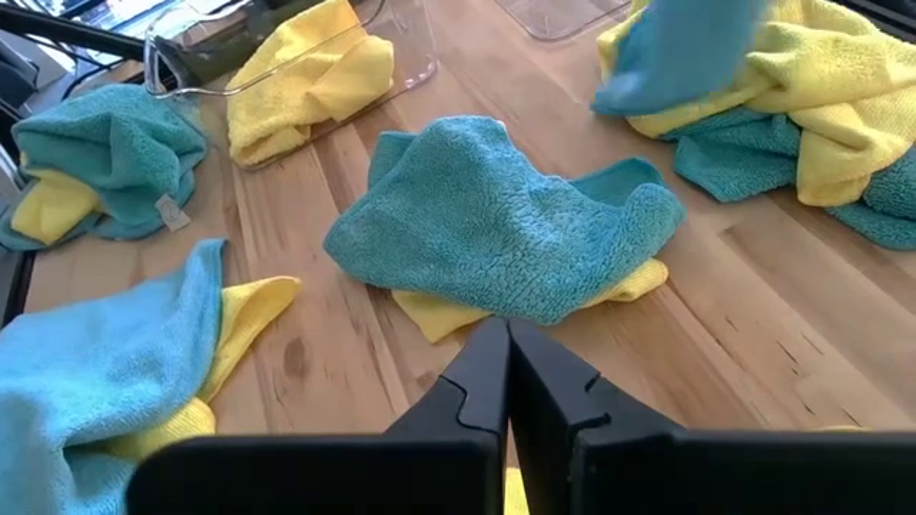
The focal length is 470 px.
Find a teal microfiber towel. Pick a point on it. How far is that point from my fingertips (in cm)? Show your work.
Where the fingertips would meet: pixel (511, 337), depth ≈ 10.9 cm
Teal microfiber towel: pixel (475, 231), depth ≈ 29.1 cm
Ahead = object depth - fingertip depth = 29.1 - 10.9 = 18.2 cm
Right of the fingertips ≈ -0.5 cm
Down from the fingertips ≈ -3.5 cm
Distance = √(ahead² + right² + down²) = √(18.2² + (-0.5)² + (-3.5)²) = 18.5 cm
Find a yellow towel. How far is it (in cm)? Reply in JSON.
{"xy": [332, 79], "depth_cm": 44.4}
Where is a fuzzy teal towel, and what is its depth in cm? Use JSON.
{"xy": [736, 156], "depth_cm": 30.6}
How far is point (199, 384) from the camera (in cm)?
32.0
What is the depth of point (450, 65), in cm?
47.2
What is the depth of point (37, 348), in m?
0.303
